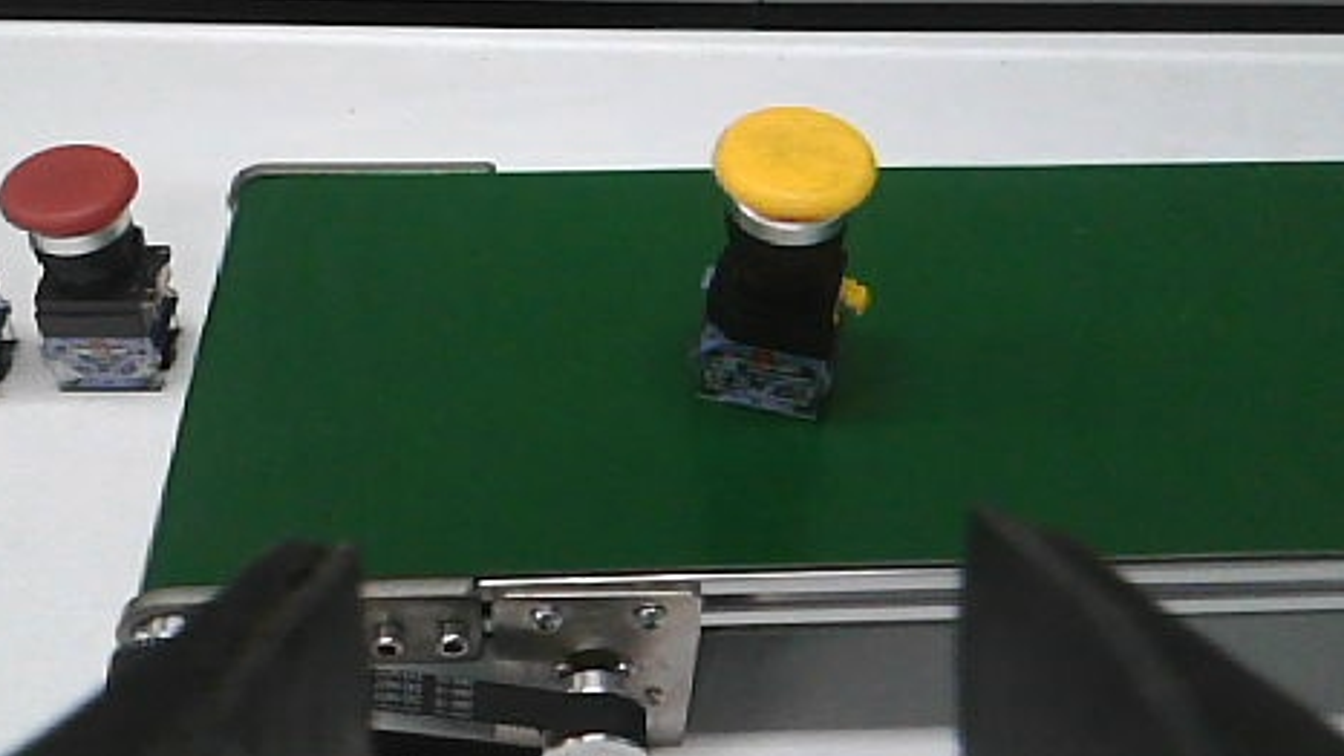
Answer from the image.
**To pick up the yellow button seen at 791,160, how wide is it across (centimetres)?**
3.7 cm.

**Tell me if the red button seen at 67,189 would slide into a 6.8 cm opening without touching the sides. Yes or no?**
Yes.

**how far is the green conveyor belt seen at 1215,359 from the yellow button seen at 791,160 in real life
Report lengths in centimetres.**
14.5 cm.

